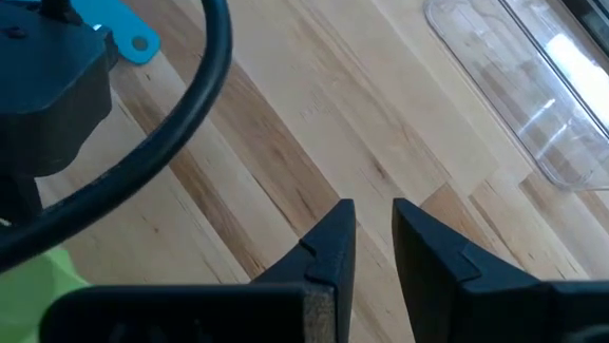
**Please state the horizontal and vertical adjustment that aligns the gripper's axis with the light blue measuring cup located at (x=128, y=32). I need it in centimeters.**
17.1 centimeters to the left / 5.2 centimeters up

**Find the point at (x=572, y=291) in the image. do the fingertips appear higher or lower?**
higher

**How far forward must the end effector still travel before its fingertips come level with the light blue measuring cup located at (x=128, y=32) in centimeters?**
17.4 centimeters

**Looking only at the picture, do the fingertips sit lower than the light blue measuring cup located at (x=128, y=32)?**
yes

